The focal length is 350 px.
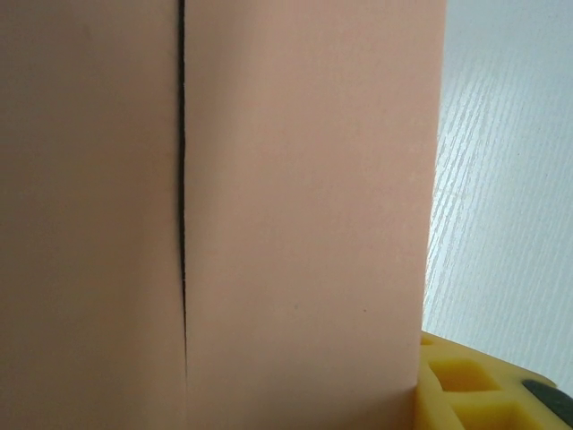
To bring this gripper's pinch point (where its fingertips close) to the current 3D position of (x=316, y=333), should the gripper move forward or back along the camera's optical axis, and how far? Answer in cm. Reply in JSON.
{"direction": "back", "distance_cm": 3.2}

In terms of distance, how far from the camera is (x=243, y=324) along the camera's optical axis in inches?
2.38

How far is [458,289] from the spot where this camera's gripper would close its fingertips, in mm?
111

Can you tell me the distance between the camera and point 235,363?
0.061 metres

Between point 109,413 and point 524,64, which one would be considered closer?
point 109,413

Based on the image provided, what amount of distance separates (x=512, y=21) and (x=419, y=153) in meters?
0.147

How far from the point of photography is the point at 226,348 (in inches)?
2.39

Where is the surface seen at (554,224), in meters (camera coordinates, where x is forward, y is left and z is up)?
(0.167, -0.131, -0.005)

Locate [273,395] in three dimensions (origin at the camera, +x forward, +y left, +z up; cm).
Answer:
(6.4, 0.2, -3.3)

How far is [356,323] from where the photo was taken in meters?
0.061

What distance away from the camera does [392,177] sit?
0.059 m

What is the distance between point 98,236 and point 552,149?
193 millimetres

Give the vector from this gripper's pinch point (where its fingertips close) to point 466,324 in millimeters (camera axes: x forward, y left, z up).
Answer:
(76, -87, -19)

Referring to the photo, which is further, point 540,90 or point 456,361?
point 540,90

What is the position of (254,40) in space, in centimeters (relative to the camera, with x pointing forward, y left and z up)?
(5.6, 0.5, 2.8)

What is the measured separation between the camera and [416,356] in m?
0.064

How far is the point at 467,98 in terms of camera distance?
6.25 inches

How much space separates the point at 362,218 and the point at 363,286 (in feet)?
0.039

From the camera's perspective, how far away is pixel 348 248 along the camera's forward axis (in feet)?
0.196

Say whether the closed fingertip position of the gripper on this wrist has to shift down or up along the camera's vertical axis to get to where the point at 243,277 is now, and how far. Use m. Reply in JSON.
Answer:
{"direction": "up", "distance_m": 0.024}

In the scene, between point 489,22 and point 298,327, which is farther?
point 489,22

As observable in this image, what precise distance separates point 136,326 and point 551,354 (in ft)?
0.666

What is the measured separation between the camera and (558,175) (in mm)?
165

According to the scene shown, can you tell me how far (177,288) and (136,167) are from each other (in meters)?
0.021
